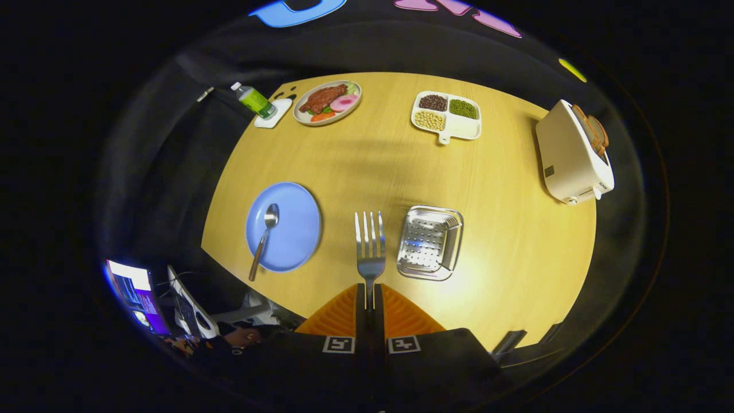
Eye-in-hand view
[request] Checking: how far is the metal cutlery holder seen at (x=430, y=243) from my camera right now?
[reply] 30.5 centimetres
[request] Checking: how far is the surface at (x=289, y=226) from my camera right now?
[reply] 38.9 centimetres
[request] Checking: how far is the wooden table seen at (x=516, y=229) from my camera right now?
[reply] 27.7 centimetres
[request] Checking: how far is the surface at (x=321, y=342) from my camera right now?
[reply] 6.1 centimetres
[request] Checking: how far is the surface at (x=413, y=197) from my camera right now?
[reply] 34.3 centimetres
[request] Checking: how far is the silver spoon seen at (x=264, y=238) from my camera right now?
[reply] 38.6 centimetres
